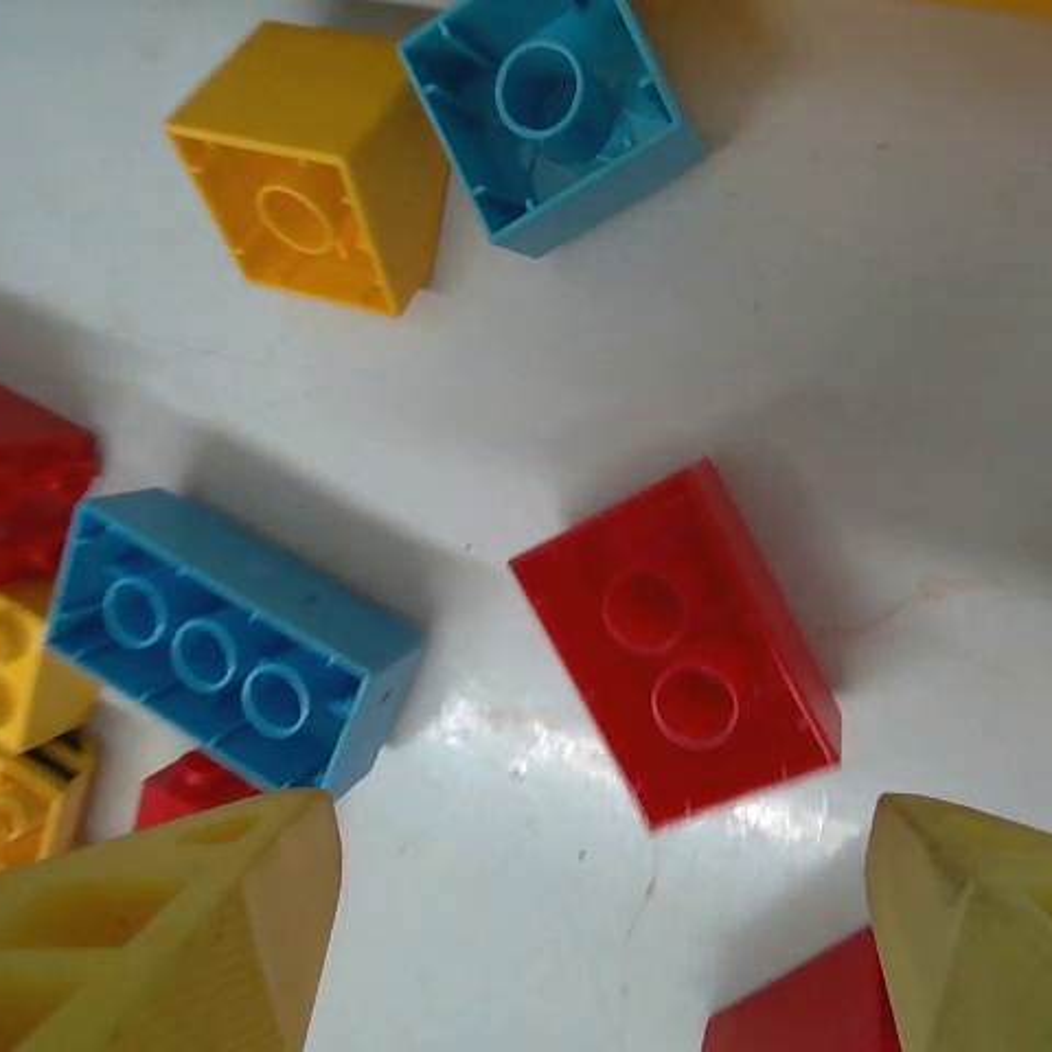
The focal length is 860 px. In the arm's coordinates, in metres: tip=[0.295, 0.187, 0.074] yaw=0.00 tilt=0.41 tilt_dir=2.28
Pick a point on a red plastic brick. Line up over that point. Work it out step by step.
Red plastic brick: pixel (656, 601)
Where the gripper would land: (669, 714)
Gap right in the image ≈ -0.003 m
Gap up in the image ≈ 0.016 m
Image right, in the arm's axes = (cos(yaw), sin(yaw)) = (cos(0.00), sin(0.00)) = (1.000, 0.000)
Image up, in the arm's axes = (-sin(yaw), cos(yaw)) = (0.000, 1.000)
Move = gap right × image right + gap up × image up = -0.003 × (1.000, 0.000) + 0.016 × (0.000, 1.000) = (-0.003, 0.016) m
Target = tip + move = (0.295, 0.187) + (-0.003, 0.016) = (0.292, 0.203) m
Distance to move = √((-0.003)² + 0.016²) = 0.016 m
Lined up before moving (within 0.02 m)? 0.016 < 0.02, so yes
